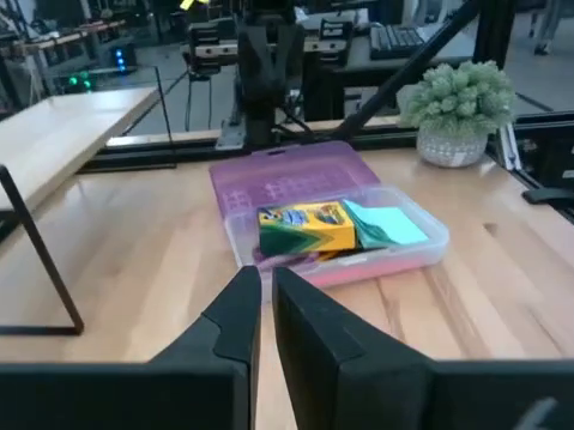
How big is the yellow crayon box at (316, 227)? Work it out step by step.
True size: about 9.6 cm
Endpoints: (261, 232), (354, 224)
Apparent size = sqrt((354 - 261)^2 + (232 - 224)^2) = 93 px
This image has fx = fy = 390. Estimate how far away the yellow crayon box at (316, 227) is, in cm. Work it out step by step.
Depth = focal length * true size / apparent size = 390 * 9.6 / 93 = 40.3 cm
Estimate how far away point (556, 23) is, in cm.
397.8
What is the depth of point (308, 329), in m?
0.072
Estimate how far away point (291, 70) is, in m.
0.432
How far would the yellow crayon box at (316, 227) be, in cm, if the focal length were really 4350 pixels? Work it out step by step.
Depth = focal length * true size / apparent size = 4350 * 9.6 / 93 = 449.0 cm
